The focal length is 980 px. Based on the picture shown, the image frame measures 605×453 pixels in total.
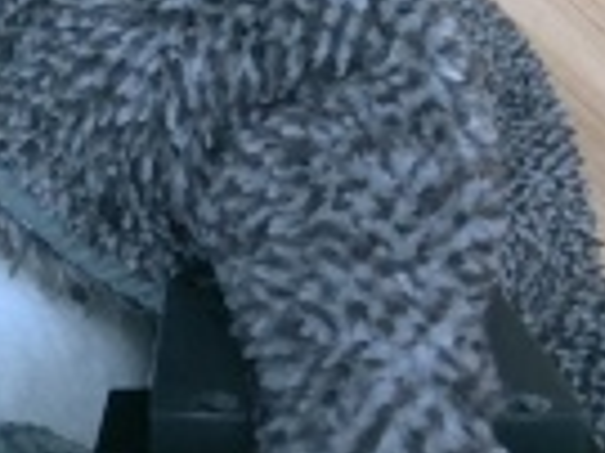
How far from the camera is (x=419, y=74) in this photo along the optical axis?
9.2cm

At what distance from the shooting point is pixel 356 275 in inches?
3.25

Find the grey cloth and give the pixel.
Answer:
(239, 82)

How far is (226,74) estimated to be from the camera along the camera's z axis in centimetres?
9.4

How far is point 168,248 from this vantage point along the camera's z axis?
0.096m

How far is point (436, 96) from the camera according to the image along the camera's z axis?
9.2cm

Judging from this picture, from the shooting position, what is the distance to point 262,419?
0.078 meters

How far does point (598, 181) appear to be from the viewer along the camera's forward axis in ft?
0.710
